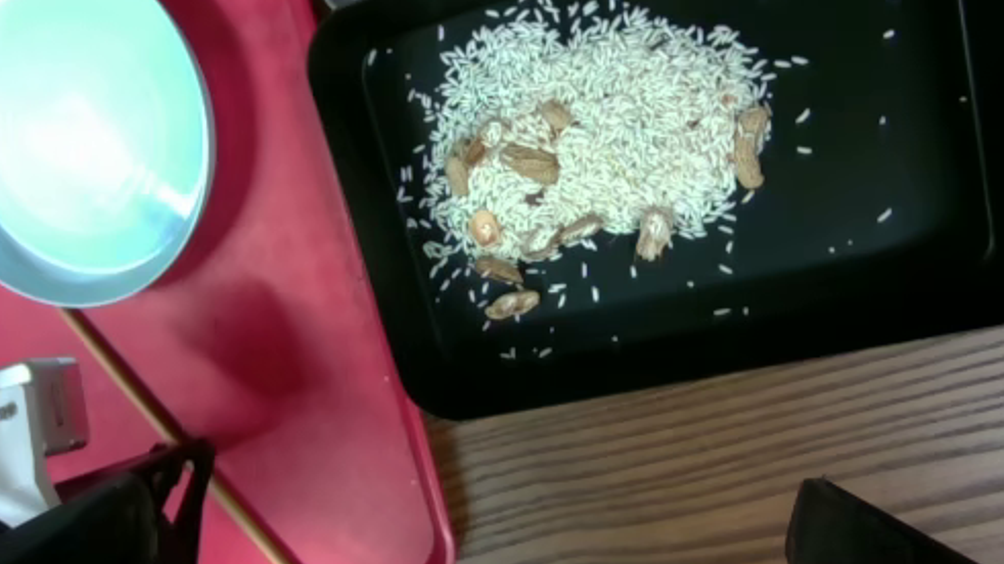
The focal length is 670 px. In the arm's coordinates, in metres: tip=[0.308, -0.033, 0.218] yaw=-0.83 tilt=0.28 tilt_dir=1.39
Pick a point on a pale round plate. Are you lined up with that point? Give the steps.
Pale round plate: pixel (56, 123)
Going straight down, the gripper lands at: (556, 245)
Error right in the image ≈ -0.266 m
Error up in the image ≈ 0.055 m
Image right, in the arm's axes = (cos(yaw), sin(yaw)) = (cos(-0.83), sin(-0.83)) = (0.675, -0.738)
Image up, in the arm's axes = (-sin(yaw), cos(yaw)) = (0.738, 0.675)
Move = error right × image right + error up × image up = -0.266 × (0.675, -0.738) + 0.055 × (0.738, 0.675) = (-0.139, 0.233) m
Goal = tip + move = (0.308, -0.033) + (-0.139, 0.233) = (0.169, 0.200) m
Length of the move = √((-0.139)² + 0.233²) = 0.271 m
Lined up (within 0.02 m)? 0.271 ≥ 0.02, so no
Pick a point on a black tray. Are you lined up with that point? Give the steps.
Black tray: pixel (970, 260)
Going straight down, the gripper lands at: (556, 245)
Error right in the image ≈ 0.175 m
Error up in the image ≈ 0.000 m
Image right, in the arm's axes = (cos(yaw), sin(yaw)) = (cos(-0.83), sin(-0.83)) = (0.675, -0.738)
Image up, in the arm's axes = (-sin(yaw), cos(yaw)) = (0.738, 0.675)
Move = error right × image right + error up × image up = 0.175 × (0.675, -0.738) + 0.000 × (0.738, 0.675) = (0.118, -0.129) m
Goal = tip + move = (0.308, -0.033) + (0.118, -0.129) = (0.426, -0.162) m
Length of the move = √(0.118² + (-0.129)²) = 0.175 m
Lined up (within 0.02 m)? 0.175 ≥ 0.02, so no
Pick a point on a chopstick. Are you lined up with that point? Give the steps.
Chopstick: pixel (115, 366)
Going straight down, the gripper lands at: (556, 245)
Error right in the image ≈ -0.248 m
Error up in the image ≈ -0.082 m
Image right, in the arm's axes = (cos(yaw), sin(yaw)) = (cos(-0.83), sin(-0.83)) = (0.675, -0.738)
Image up, in the arm's axes = (-sin(yaw), cos(yaw)) = (0.738, 0.675)
Move = error right × image right + error up × image up = -0.248 × (0.675, -0.738) + (-0.082) × (0.738, 0.675) = (-0.228, 0.128) m
Goal = tip + move = (0.308, -0.033) + (-0.228, 0.128) = (0.080, 0.095) m
Length of the move = √((-0.228)² + 0.128²) = 0.261 m
Lined up (within 0.02 m)? 0.261 ≥ 0.02, so no
